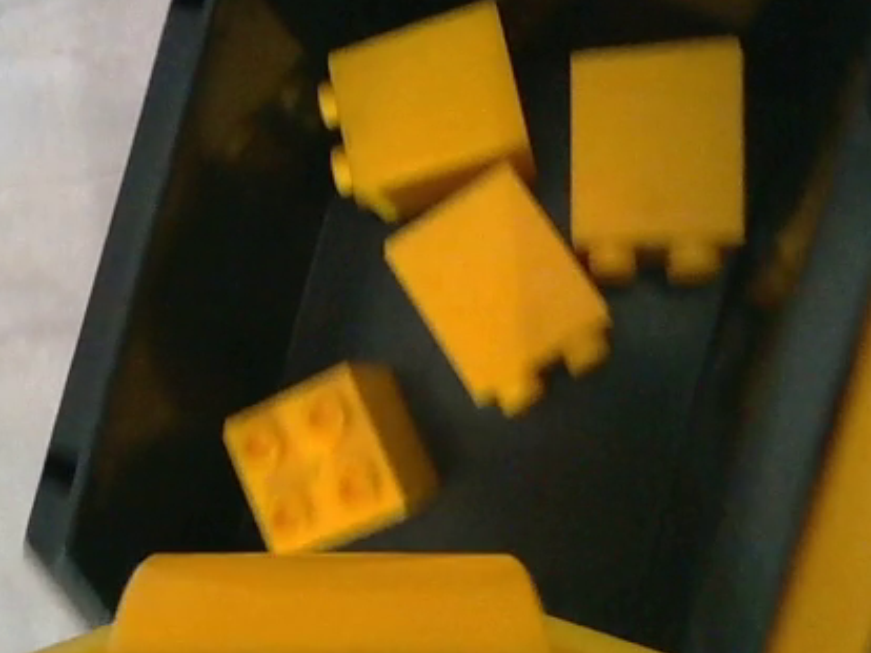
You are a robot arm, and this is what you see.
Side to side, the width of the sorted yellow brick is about 3.3 centimetres.
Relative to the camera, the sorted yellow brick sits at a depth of 17.1 centimetres.
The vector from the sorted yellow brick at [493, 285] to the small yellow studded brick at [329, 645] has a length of 11.8 centimetres.
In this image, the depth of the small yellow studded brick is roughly 6.4 centimetres.
